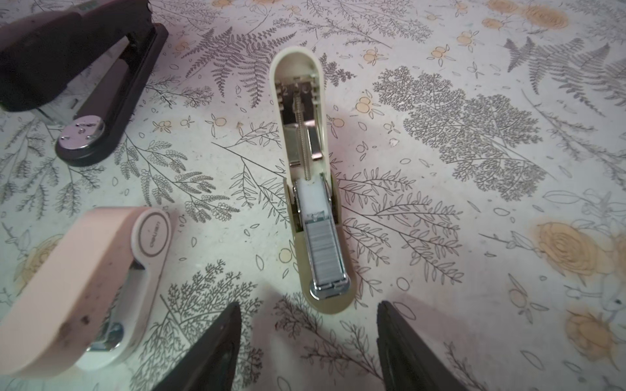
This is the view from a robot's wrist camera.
Q1. In standard pixel coordinates, does the small beige stapler at (x=296, y=74) have a smaller x-coordinate than the black stapler at (x=51, y=44)?
A1. no

Q2. Suppose the robot is aiming for the black stapler at (x=51, y=44) but is positioned above the small beige stapler at (x=296, y=74) by mistake. To fix this, should it move right or left?
A2. left

